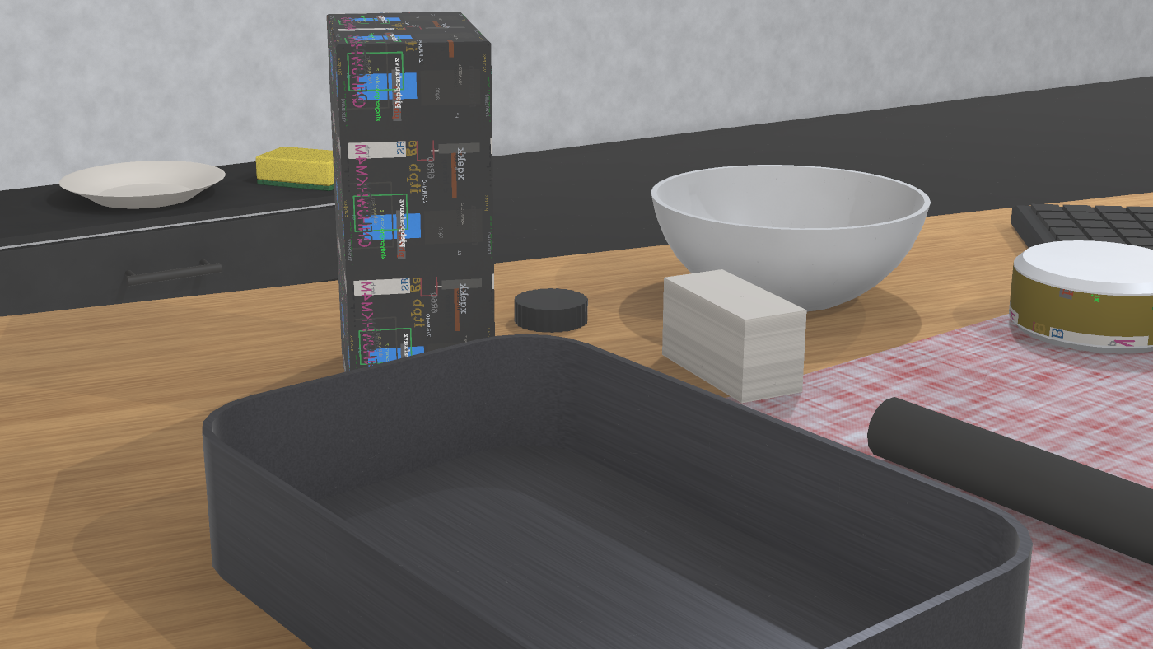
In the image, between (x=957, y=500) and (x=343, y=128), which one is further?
(x=343, y=128)

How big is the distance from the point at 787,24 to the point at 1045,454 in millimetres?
4528

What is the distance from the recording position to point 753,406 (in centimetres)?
67.9

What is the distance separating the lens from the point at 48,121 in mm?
3829

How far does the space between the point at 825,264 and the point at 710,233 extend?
58 mm

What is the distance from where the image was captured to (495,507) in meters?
0.572

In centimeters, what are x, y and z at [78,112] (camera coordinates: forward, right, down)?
(386.2, -123.0, -52.4)

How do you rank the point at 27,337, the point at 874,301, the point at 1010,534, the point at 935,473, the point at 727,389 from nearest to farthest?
the point at 1010,534
the point at 935,473
the point at 727,389
the point at 27,337
the point at 874,301

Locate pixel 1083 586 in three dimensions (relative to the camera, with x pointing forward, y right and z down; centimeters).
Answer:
(52.2, 16.9, 8.8)

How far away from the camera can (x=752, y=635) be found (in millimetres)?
485

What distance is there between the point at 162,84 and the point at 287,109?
343mm

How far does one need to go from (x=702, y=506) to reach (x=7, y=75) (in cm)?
354.4

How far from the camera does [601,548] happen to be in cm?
54.1

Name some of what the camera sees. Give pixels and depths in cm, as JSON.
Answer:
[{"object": "cap", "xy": [551, 310], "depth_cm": 77.1}, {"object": "box", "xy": [411, 182], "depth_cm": 62.3}]

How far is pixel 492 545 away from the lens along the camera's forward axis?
1.781ft

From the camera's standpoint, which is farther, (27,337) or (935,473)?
(27,337)

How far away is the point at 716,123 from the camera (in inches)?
193.29

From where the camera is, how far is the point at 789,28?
16.275 ft
